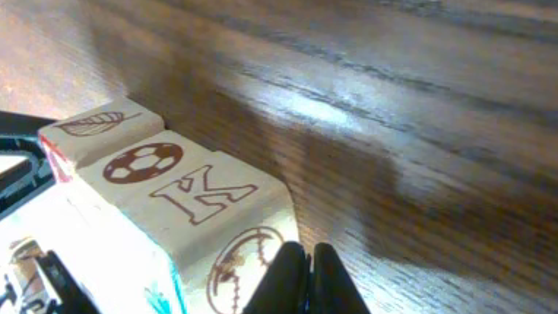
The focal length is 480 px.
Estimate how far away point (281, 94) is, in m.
0.100
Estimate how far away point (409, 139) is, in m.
0.077
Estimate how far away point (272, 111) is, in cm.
10.5
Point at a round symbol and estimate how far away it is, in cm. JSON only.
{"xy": [149, 159], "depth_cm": 13.0}
